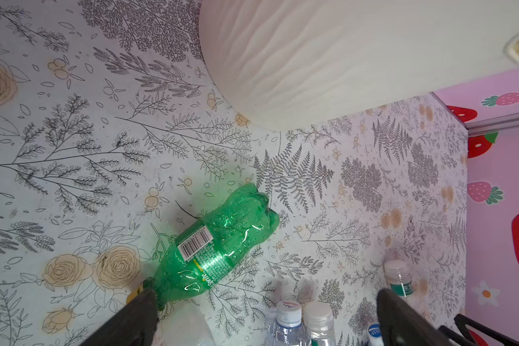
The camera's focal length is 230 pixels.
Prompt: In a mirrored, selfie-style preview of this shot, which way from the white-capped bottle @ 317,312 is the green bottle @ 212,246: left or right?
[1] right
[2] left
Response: [1] right

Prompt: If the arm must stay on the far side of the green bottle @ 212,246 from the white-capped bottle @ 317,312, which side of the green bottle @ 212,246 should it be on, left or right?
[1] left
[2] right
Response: [1] left

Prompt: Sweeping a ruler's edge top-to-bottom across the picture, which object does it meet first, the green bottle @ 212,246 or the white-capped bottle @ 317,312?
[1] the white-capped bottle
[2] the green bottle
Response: [2] the green bottle

